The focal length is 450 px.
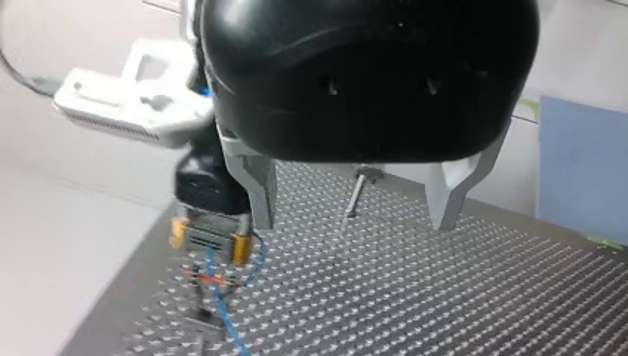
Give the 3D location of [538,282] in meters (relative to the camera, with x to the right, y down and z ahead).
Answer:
(0.338, 0.145, 0.694)

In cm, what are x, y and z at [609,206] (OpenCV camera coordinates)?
(67.4, 4.4, 104.4)

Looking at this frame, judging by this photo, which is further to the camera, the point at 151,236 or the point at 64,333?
the point at 64,333

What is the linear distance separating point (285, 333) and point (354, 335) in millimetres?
82

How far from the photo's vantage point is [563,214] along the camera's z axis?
1042 mm

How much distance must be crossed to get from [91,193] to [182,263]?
4.177 feet

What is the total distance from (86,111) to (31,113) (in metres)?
1.49

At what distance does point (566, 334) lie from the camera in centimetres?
61.5

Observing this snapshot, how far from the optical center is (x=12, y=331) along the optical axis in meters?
1.16

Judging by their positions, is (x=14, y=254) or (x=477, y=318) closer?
(x=477, y=318)

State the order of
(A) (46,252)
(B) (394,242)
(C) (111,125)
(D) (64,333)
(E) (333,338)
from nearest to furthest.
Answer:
(C) (111,125) < (E) (333,338) < (B) (394,242) < (D) (64,333) < (A) (46,252)

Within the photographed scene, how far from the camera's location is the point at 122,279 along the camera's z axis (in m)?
0.50

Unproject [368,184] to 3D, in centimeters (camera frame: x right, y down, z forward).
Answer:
(8.9, -0.6, 79.6)

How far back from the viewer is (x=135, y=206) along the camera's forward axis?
1633 mm

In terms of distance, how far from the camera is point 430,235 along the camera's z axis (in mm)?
723

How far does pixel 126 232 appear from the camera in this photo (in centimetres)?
152.5

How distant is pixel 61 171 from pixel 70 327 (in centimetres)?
65.0

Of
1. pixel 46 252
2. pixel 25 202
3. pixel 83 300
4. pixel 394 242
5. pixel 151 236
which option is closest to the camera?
pixel 151 236

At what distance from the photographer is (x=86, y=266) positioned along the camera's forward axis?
137.7 cm

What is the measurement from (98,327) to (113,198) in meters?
1.31

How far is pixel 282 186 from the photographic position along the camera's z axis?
726mm

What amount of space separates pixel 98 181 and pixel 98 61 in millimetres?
462

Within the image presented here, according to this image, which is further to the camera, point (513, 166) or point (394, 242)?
point (513, 166)
